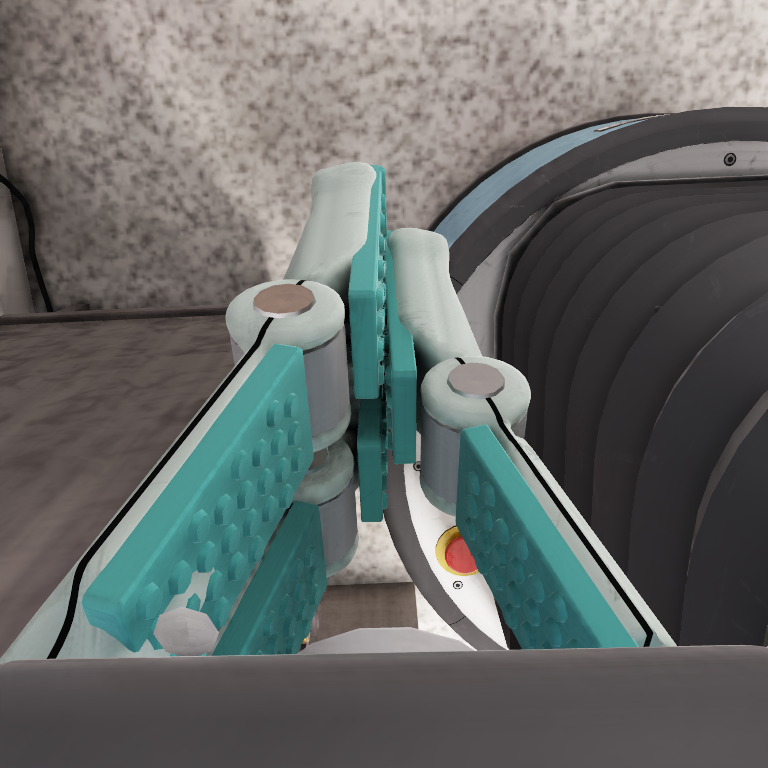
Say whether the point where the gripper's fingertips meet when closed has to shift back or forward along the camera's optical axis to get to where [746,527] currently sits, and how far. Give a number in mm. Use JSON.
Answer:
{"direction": "forward", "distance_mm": 51}

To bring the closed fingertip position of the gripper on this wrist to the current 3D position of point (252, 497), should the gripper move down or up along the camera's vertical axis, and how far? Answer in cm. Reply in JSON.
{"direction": "down", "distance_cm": 2.5}

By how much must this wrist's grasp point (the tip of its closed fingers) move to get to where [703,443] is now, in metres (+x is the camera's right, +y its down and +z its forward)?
(0.097, 0.032, 0.086)

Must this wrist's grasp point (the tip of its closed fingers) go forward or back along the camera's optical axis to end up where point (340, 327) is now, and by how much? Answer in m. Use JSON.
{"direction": "back", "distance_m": 0.043}

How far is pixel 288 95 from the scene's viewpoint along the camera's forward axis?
69.5cm

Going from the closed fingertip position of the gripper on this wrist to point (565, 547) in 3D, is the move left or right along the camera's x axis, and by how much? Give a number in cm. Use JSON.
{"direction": "right", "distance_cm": 1.9}

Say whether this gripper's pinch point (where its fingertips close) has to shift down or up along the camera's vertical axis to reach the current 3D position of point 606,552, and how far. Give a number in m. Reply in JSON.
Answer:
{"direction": "down", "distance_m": 0.032}

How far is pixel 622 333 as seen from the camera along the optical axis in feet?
0.985

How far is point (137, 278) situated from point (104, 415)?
396 millimetres

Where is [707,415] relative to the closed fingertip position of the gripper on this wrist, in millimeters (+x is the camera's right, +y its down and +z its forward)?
(99, 23, 86)

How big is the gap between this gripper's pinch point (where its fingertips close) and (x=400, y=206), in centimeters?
62.0

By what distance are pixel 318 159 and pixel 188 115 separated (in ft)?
0.434

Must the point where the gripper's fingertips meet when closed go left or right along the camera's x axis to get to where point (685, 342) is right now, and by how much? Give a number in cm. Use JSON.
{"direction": "right", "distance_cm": 10.7}

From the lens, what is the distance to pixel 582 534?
0.076 meters

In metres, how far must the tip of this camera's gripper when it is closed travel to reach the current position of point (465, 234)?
0.393

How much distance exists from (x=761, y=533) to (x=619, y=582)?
131 millimetres

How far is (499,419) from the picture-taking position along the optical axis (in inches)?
3.61

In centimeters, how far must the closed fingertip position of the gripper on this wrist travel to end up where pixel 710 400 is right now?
13.3

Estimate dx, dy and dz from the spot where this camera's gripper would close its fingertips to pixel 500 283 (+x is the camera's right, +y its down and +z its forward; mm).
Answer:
(83, -58, 380)

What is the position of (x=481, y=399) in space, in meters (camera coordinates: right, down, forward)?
(0.013, 0.002, 0.094)
